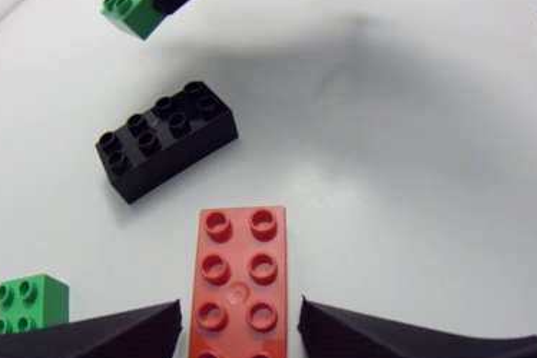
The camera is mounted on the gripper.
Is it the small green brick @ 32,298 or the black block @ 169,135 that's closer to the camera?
the small green brick

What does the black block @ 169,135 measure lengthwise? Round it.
about 6 centimetres

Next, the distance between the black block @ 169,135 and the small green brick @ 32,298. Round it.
about 9 centimetres

